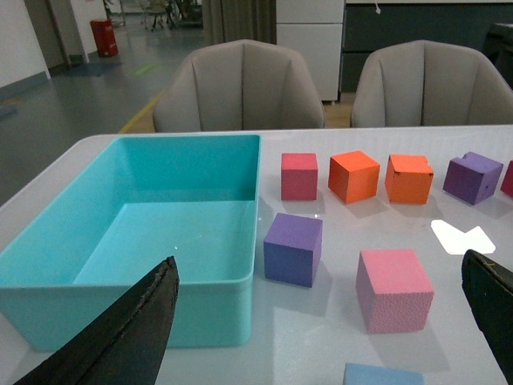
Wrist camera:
| forward reach from the jaw tips to the block near (394,288) (metres) | 0.159 |
| the block near (394,288) lateral side relative to the gripper | right |
| fingers-to-block near (394,288) vertical offset, tool frame (metres; count up as positive) | -0.186 |
